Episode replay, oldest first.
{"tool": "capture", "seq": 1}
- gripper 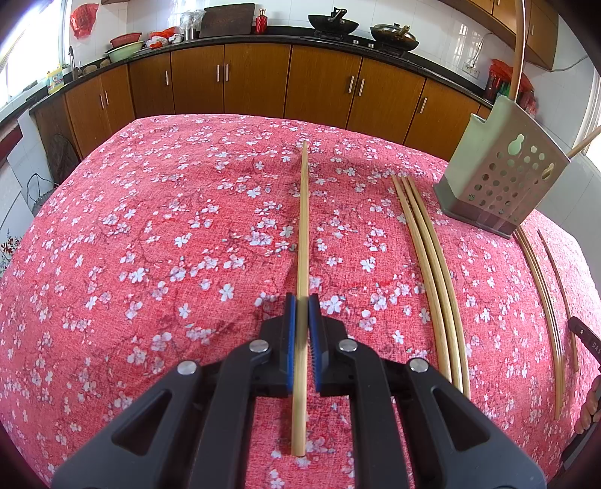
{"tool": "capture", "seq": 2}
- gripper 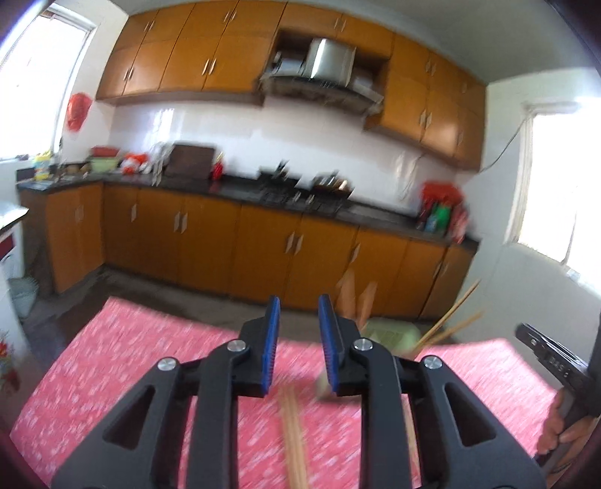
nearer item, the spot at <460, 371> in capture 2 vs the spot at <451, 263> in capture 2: The spot at <460, 371> in capture 2.
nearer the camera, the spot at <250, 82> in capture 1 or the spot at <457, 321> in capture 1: The spot at <457, 321> in capture 1.
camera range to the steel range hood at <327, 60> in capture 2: 129.4 centimetres.
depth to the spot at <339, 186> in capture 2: 153.6 centimetres.
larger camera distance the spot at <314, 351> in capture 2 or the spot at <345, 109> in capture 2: The spot at <345, 109> in capture 2.
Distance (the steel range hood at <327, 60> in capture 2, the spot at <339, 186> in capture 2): 99.0 centimetres.
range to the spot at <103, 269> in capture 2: 139.5 centimetres.
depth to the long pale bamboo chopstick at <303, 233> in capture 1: 15.6 centimetres.
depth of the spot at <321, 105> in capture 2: 163.7 centimetres.
